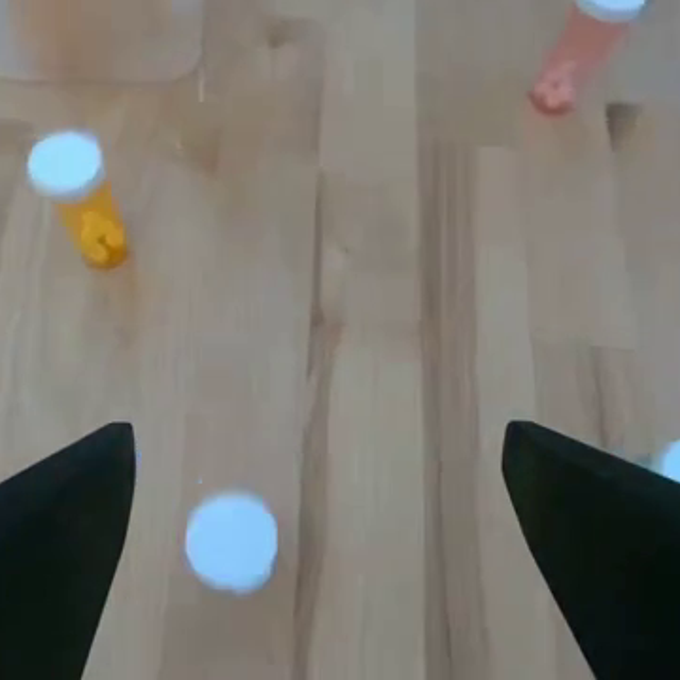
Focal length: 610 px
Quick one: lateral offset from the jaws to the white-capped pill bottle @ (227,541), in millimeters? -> 21 to the left
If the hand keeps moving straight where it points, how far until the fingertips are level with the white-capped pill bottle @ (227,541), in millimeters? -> 44
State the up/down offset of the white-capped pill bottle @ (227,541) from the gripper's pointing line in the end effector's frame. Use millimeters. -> 53 down
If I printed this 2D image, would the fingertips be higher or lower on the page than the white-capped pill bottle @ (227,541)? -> higher
